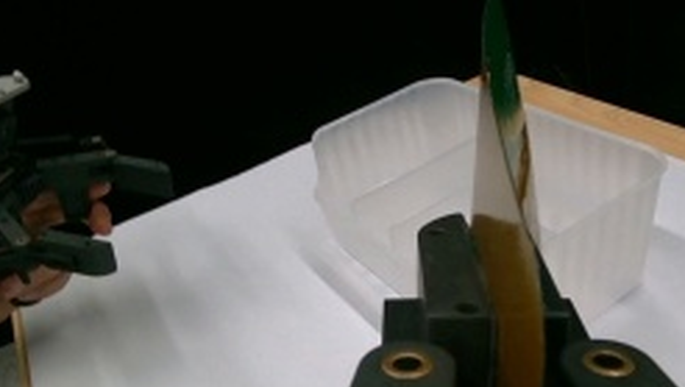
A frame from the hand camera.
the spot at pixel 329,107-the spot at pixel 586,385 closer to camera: the spot at pixel 586,385
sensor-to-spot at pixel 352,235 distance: 443mm
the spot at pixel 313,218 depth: 535mm
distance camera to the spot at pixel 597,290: 338mm
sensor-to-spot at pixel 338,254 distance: 482mm
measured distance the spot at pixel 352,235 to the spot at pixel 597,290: 178mm
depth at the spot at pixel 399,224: 400mm
